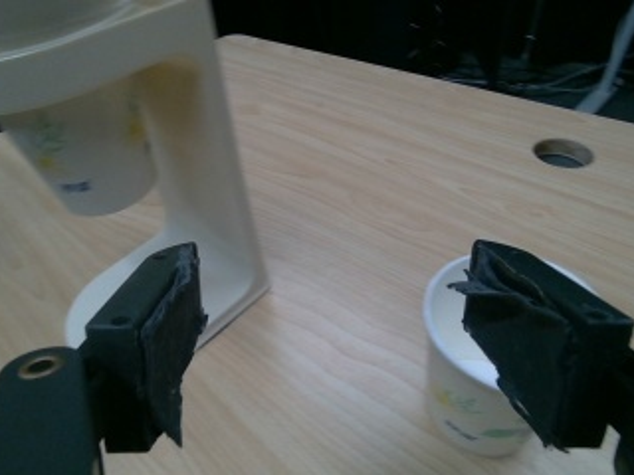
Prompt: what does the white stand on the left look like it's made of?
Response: It looks like it's made of plastic.

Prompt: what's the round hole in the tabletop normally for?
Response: Routing cables through the desk

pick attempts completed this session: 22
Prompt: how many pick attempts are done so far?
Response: 22 pick attempts

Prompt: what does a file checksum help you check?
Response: It helps you check that a file hasn't been corrupted or changed.

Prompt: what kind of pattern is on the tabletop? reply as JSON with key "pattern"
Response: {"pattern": "wood grain"}

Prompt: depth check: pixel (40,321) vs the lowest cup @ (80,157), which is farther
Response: Pixel (40,321) is further.

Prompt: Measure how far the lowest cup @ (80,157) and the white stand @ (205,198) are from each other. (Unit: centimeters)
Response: That's roughly 8.6cm.

